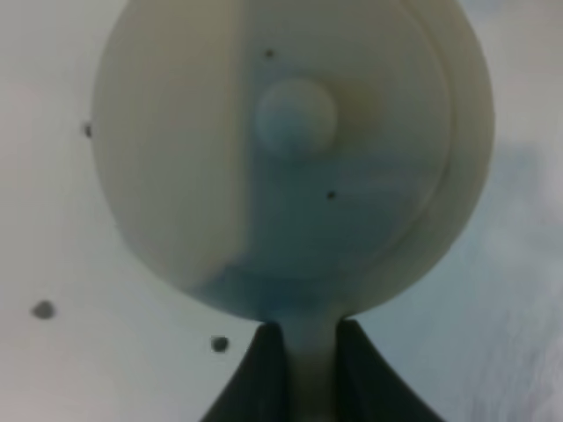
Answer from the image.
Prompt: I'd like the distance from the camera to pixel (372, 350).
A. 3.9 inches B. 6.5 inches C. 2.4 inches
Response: A

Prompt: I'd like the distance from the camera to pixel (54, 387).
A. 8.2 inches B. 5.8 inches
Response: A

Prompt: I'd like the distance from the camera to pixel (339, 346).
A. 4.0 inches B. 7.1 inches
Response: A

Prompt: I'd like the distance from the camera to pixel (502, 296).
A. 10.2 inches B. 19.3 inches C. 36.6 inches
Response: A

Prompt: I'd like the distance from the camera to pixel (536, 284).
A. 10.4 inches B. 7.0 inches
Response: A

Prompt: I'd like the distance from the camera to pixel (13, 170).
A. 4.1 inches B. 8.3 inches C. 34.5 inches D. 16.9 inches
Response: B

